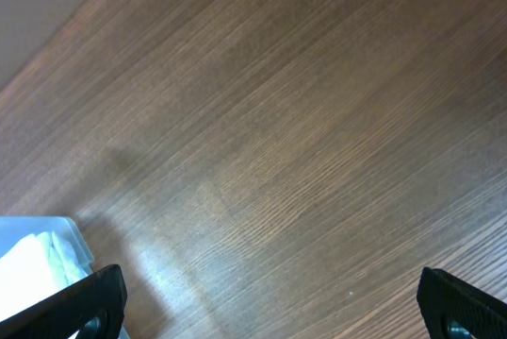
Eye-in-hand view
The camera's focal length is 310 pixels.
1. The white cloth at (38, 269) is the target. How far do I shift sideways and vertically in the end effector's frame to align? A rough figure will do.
Left: 0.26 m and down: 0.16 m.
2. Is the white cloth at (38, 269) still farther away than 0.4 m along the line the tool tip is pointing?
Nope.
